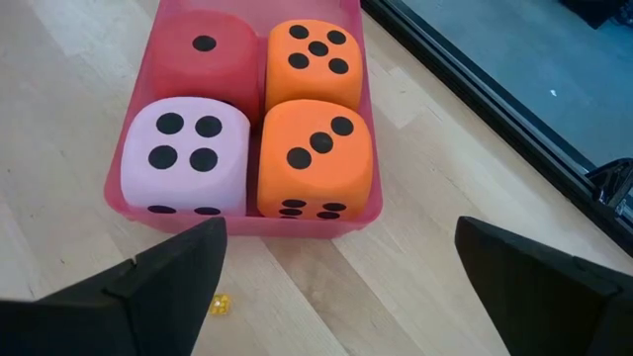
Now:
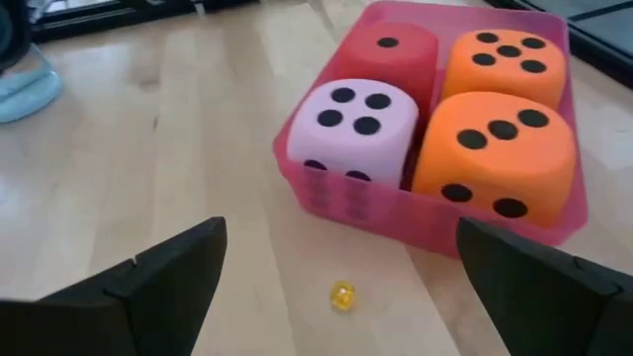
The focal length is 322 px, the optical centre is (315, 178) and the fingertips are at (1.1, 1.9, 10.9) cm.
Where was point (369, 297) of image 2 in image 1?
[240, 294]
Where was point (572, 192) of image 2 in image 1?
[372, 185]
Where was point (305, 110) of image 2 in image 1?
[132, 149]
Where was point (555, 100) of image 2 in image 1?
[357, 97]
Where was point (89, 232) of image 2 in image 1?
out of view
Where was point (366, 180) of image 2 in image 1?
[216, 213]
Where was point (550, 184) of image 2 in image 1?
[358, 187]
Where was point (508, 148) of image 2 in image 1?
[328, 161]
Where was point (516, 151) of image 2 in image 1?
[334, 163]
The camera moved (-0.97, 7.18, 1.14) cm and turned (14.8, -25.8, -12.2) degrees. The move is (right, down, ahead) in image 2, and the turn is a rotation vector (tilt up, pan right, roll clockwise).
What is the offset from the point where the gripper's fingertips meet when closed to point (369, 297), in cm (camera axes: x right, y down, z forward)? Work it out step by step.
Same point in image 1: (240, 294)
Lens distortion: small
With the camera's turn undone = (240, 294) rotated by (-14.8, 25.8, 12.2) degrees = (351, 391)
Parallax in y = 391 - 297 = 94 px
Pixels from centre = 391 - 178 = 213 px
Depth = (focal length * move down - pixels from centre * move ahead) / parallax = (322 * 7.18 - 213 * 1.14) / 94 = (2311.96 - 242.82) / 94 = 2069.14 / 94 = 22.0 cm
Right of the camera = (x - centre x) * depth / focal length = (369 - 315) * 22.0 / 322 = 3.7 cm
Down from the camera = (y - centre y) * depth / focal length = (297 - 178) * 22.0 / 322 = 8.1 cm
From the fingertips = (right, down, depth) - fingertips = (3.7, 8.1, 22.0) - (1.1, 1.9, 10.9) = (2.6, 6.2, 11.1) cm
Would closing now pinch that exact spot? no
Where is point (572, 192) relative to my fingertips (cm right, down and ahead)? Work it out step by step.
Same point in image 1: (372, 185)
Lens distortion: small
With the camera's turn undone = (372, 185) rotated by (-14.8, 25.8, 12.2) degrees = (541, 317)
Parallax in y = 317 - 192 = 125 px
Pixels from centre = 317 - 178 = 139 px
Depth = (focal length * move down - pixels from centre * move ahead) / parallax = (322 * 7.18 - 139 * 1.14) / 125 = (2311.96 - 158.46) / 125 = 2153.5 / 125 = 17.2 cm
Right of the camera ~ 13.9 cm
Down from the camera ~ 0.7 cm
From the fingertips = (right, down, depth) - fingertips = (13.9, 0.7, 17.2) - (1.1, 1.9, 10.9) = (12.8, -1.2, 6.3) cm
Would closing now pinch that exact spot? no
